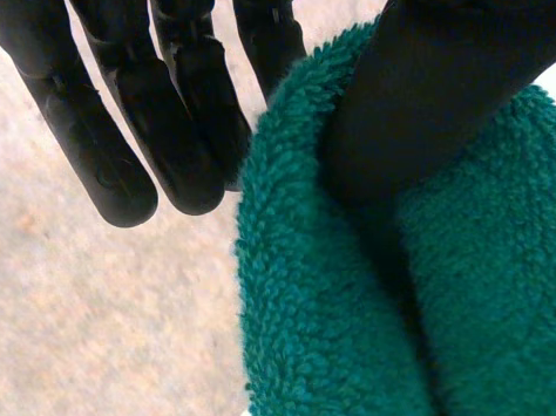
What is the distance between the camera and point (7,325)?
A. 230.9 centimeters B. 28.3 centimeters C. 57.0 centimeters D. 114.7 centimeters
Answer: C
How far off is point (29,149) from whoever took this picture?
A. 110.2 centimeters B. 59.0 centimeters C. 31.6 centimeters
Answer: B
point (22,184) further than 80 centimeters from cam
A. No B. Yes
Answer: A
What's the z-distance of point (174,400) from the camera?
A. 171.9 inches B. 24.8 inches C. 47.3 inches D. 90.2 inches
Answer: B
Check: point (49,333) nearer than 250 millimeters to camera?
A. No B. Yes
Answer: A
